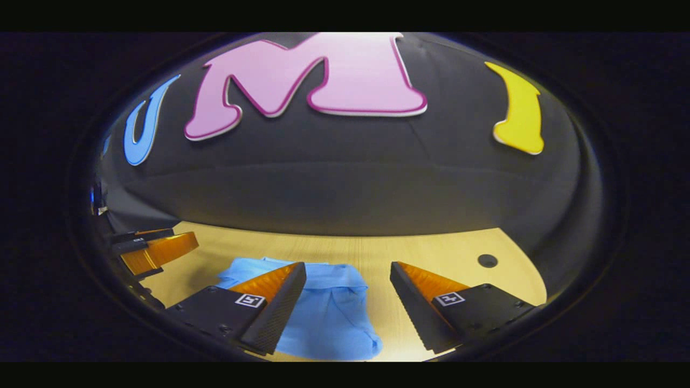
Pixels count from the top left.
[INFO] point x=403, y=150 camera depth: 10.0 in
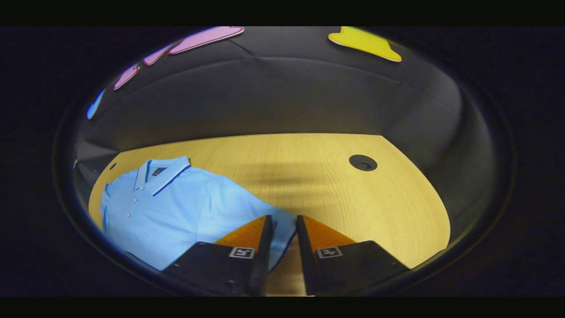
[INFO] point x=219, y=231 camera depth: 5.8 in
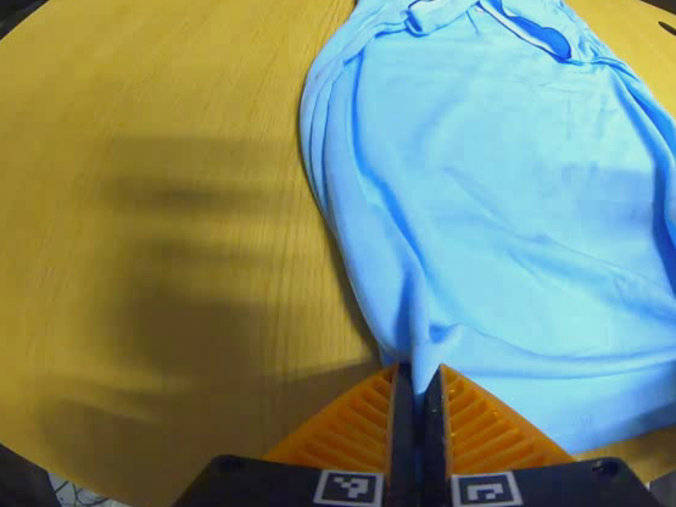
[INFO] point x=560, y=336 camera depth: 6.3 in
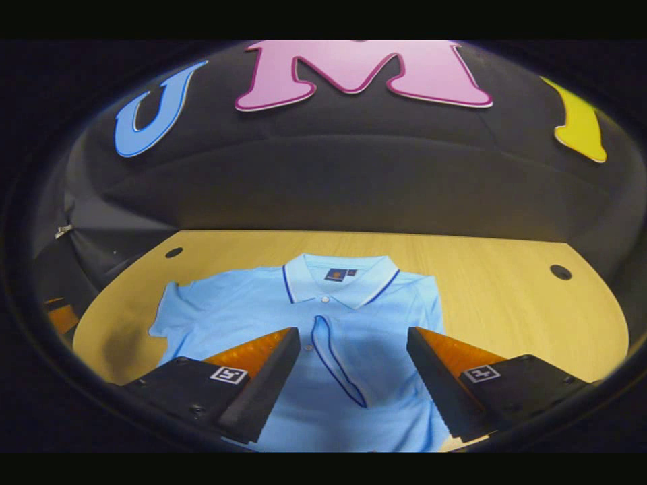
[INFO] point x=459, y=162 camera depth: 11.2 in
